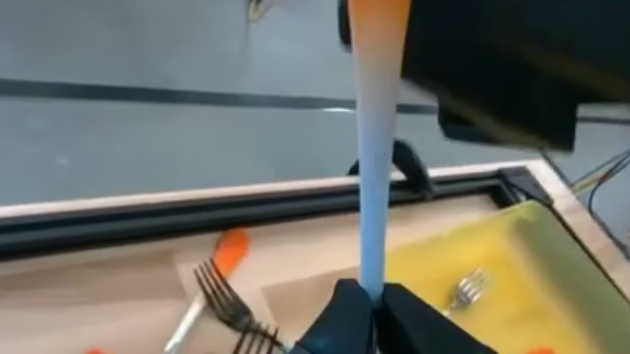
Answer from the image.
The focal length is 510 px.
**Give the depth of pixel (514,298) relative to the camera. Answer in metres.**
about 0.483 m

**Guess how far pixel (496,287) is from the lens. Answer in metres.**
about 0.483 m

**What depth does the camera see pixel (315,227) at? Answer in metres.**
about 0.430 m

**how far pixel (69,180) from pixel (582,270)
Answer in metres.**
about 1.272 m

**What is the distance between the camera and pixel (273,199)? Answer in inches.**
about 16.4 in

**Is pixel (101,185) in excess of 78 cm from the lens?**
yes

